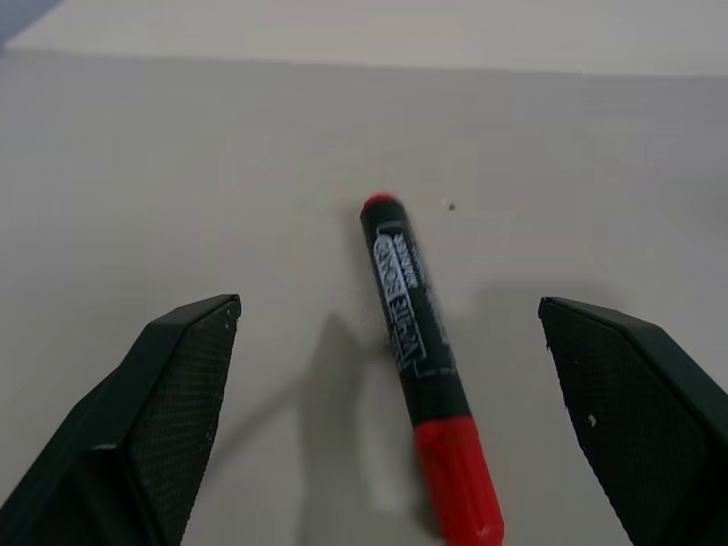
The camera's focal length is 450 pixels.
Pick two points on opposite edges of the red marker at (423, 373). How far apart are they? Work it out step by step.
Actual size ~ 1.7 cm
Edges: (401, 380), (454, 365)
Size in the image = sqrt((454 - 401)**2 + (380 - 365)**2) = 55 px
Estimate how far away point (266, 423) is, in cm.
13.7
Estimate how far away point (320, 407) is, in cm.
13.9
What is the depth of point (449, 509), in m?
0.117
